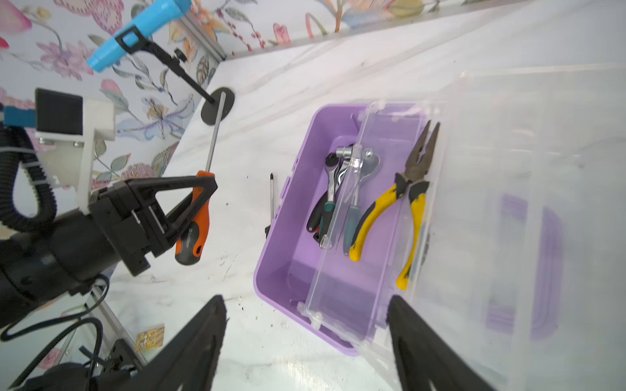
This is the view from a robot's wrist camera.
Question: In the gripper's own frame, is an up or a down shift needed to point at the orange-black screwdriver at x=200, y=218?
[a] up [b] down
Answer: [b]

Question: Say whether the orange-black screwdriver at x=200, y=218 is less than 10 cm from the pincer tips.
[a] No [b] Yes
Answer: [a]

